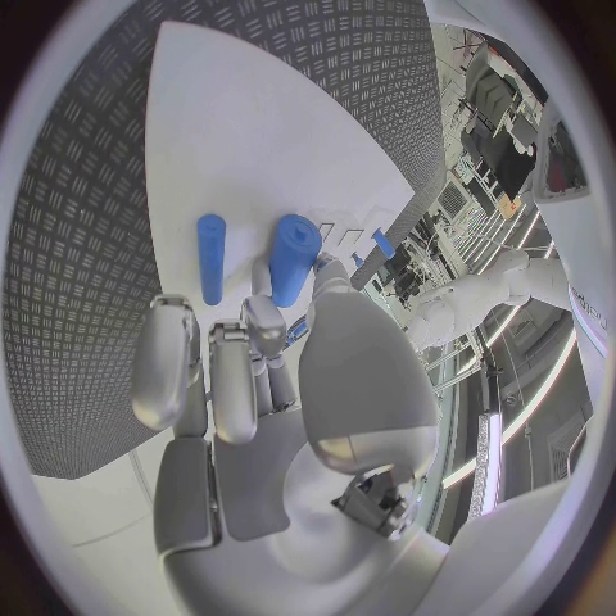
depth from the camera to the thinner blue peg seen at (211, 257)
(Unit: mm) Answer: 76
